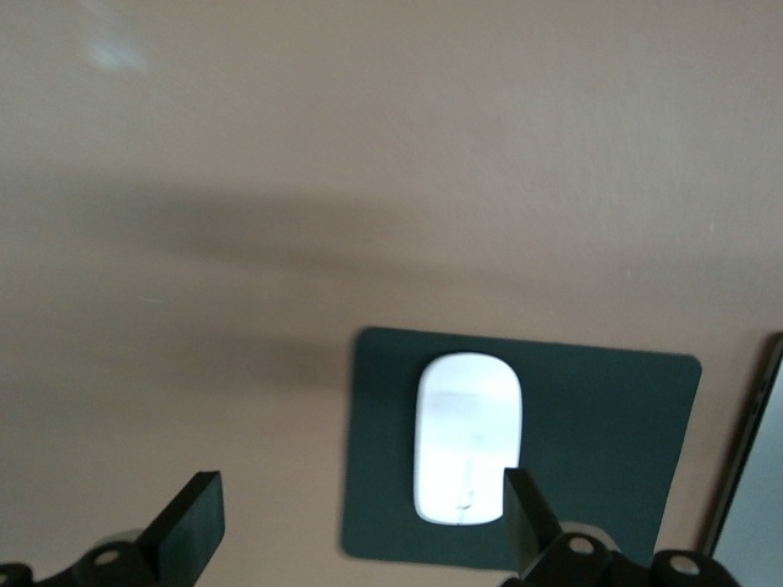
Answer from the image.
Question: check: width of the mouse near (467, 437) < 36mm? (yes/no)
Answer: No

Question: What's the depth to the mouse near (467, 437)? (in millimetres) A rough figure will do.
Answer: 277

